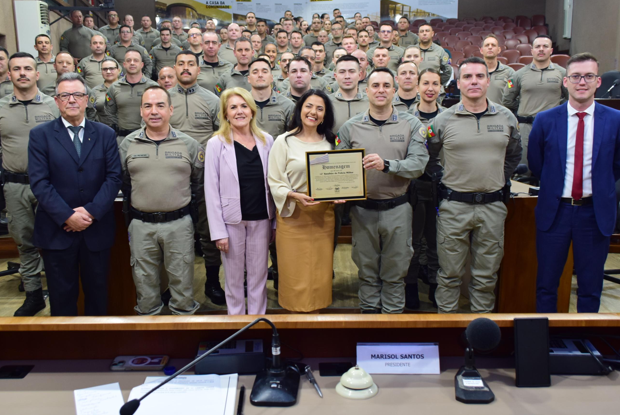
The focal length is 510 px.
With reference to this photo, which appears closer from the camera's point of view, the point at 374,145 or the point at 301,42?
the point at 374,145

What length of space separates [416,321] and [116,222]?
2.21 meters

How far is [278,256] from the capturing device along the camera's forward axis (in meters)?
2.79

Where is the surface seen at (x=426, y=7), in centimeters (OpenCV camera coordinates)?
(290, -495, 1279)

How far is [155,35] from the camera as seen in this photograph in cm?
931

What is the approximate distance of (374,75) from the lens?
2751 mm

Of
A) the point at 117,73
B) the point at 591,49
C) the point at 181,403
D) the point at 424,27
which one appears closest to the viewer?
the point at 181,403

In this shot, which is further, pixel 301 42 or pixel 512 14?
pixel 512 14

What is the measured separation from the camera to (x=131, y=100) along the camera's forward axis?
4.05 m

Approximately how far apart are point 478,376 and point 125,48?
306 inches

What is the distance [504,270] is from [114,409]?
248cm

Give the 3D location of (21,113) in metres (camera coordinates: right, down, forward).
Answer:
(-1.86, -0.60, 3.28)

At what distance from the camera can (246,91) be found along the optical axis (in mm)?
2743

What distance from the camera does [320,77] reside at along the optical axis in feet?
16.7

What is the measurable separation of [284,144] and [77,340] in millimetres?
1515

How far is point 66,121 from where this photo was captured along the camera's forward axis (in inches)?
102

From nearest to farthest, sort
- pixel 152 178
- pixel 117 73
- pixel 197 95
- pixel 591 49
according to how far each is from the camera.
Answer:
pixel 152 178, pixel 197 95, pixel 117 73, pixel 591 49

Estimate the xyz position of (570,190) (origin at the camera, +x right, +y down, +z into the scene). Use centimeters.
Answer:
(132, -9, 262)

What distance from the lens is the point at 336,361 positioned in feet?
4.73

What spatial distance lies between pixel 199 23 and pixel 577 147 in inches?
457

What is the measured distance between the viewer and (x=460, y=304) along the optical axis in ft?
11.2

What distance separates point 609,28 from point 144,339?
10429mm

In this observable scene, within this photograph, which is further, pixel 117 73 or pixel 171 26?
pixel 171 26
